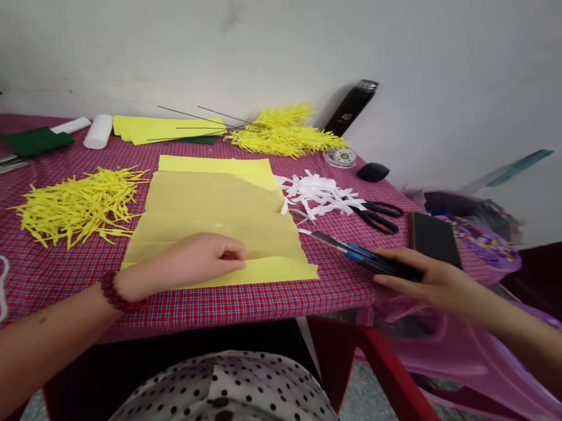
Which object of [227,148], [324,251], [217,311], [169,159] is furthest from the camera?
[227,148]

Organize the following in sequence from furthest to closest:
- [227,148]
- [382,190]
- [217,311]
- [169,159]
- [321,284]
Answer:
[382,190] > [227,148] > [169,159] > [321,284] > [217,311]

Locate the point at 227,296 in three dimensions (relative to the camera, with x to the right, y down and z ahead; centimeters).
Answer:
(-6.6, 14.1, 22.0)

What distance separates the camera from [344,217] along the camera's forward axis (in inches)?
15.50

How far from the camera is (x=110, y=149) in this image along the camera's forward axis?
13.06 inches

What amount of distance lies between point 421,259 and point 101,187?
46.3 cm

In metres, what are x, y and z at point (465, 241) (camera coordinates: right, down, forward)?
(0.635, 0.147, 0.849)

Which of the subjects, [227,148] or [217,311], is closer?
[217,311]

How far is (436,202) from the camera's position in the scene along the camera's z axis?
146.1 cm

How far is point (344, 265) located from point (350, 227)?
10.0 cm

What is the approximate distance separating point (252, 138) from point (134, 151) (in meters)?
0.281

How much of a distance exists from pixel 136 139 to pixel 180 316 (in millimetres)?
479

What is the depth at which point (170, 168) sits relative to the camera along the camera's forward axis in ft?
1.112

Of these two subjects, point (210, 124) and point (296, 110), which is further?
point (296, 110)

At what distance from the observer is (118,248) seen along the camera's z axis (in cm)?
20.8

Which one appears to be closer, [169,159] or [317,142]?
[169,159]

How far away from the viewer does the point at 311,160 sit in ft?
1.744

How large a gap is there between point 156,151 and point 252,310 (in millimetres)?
446

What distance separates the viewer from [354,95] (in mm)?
530

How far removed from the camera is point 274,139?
1.567 ft

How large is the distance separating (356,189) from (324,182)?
116 millimetres

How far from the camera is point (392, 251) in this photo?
0.287 meters

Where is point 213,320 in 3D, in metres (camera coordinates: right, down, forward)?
(-0.077, 0.169, 0.202)
